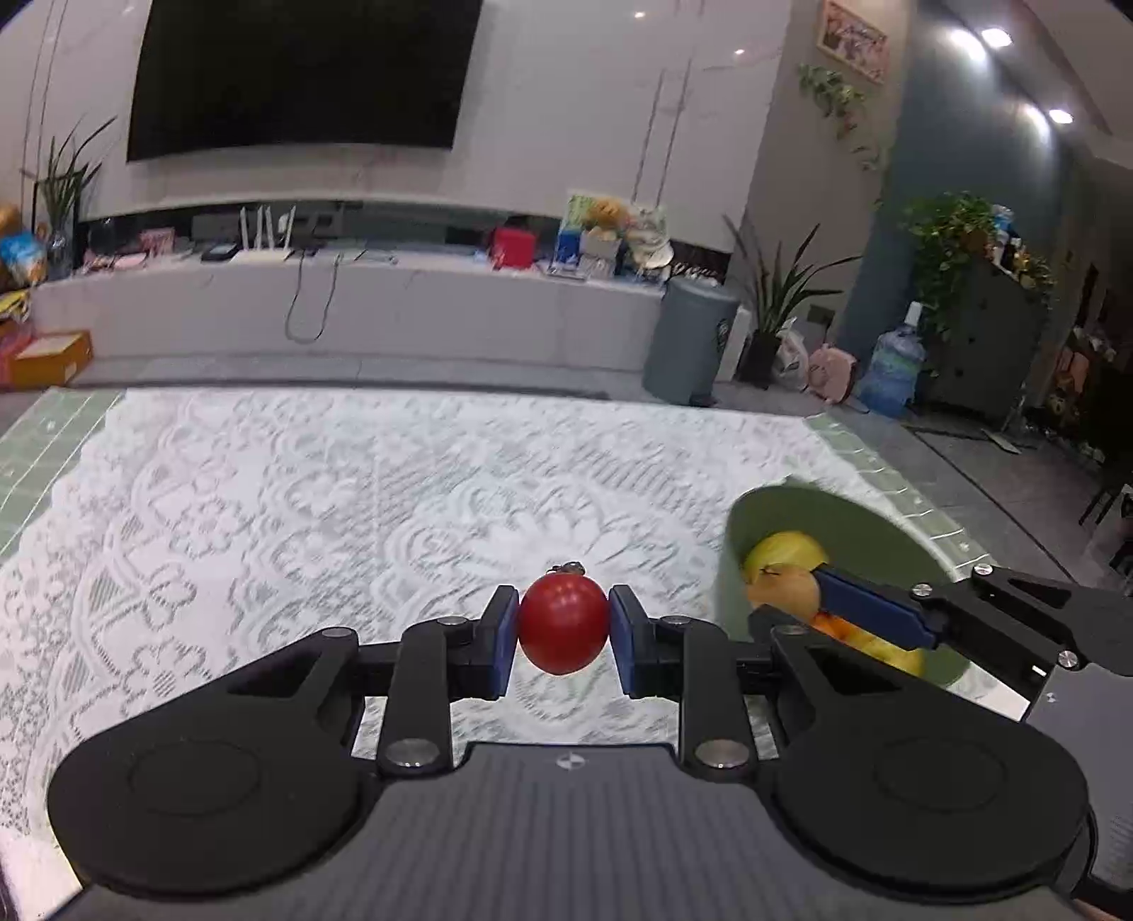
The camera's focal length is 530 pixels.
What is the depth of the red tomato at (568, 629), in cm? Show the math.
Real size ≈ 2.8 cm
Endpoints: (536, 580), (590, 662)
Size in pixels = sqrt((590 - 536)^2 + (662 - 580)^2) = 98 px
Distance from the camera = focal length * real size / size in pixels = 530 * 2.8 / 98 = 15.1 cm
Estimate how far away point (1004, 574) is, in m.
0.14
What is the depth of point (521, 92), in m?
1.48
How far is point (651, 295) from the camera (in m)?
1.77
